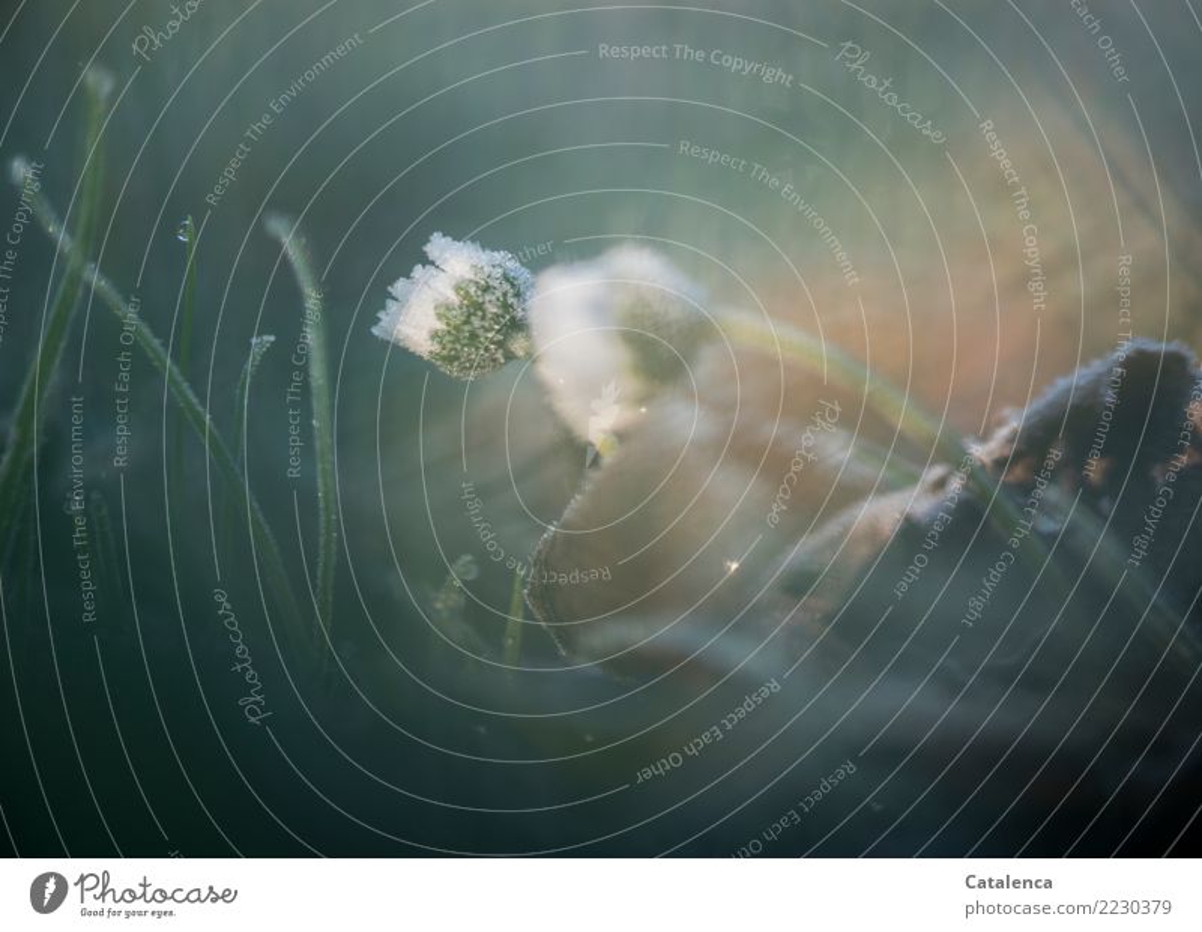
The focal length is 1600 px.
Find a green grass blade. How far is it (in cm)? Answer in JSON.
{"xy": [185, 405], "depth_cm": 12.0}
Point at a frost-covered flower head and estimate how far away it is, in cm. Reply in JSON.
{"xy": [612, 335], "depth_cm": 12.4}
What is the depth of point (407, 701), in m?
0.12
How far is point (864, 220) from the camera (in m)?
0.13
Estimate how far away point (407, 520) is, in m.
0.12
